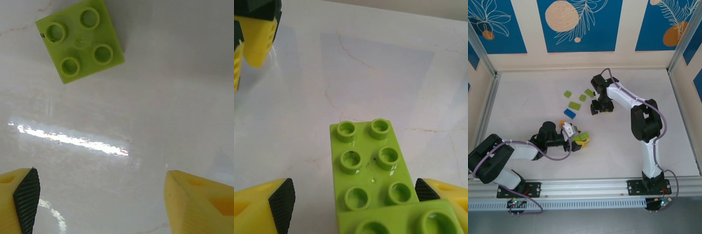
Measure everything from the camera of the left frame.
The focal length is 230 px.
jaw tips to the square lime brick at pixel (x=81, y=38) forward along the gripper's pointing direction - 3 cm
